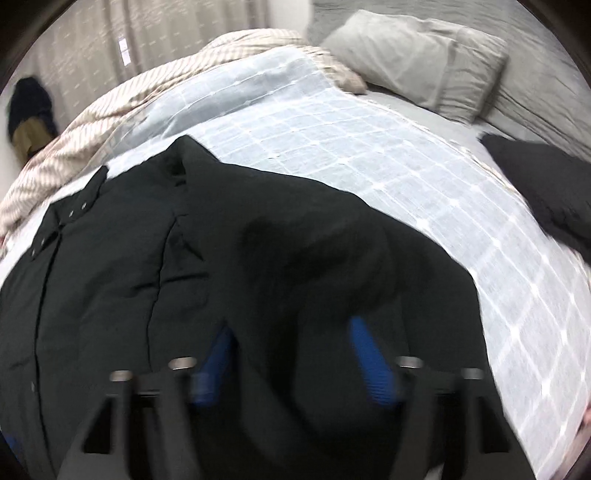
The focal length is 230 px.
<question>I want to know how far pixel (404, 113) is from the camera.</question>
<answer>About 0.405 meters</answer>
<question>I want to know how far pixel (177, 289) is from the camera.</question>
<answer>About 0.141 meters</answer>
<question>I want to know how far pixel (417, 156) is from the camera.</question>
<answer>About 0.256 meters</answer>
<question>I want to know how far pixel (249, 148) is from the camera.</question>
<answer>About 0.295 meters</answer>
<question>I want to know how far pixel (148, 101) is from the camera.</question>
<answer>About 0.404 meters</answer>
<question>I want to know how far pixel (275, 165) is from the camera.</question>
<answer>About 0.250 meters</answer>
